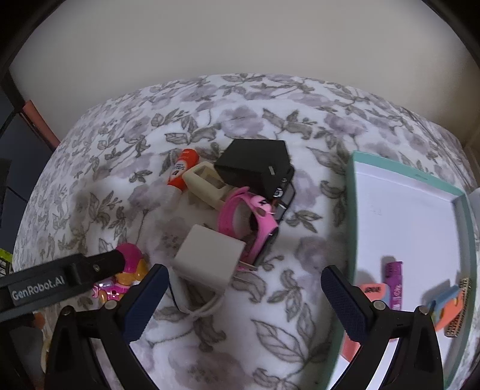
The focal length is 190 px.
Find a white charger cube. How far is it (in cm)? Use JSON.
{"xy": [207, 257], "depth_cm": 12.4}
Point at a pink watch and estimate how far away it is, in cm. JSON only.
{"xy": [267, 226], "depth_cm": 12.7}
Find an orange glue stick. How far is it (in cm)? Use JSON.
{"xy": [189, 157], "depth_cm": 20.0}
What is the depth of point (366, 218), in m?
0.158
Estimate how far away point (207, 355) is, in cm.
12.6
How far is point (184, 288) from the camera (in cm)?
15.2
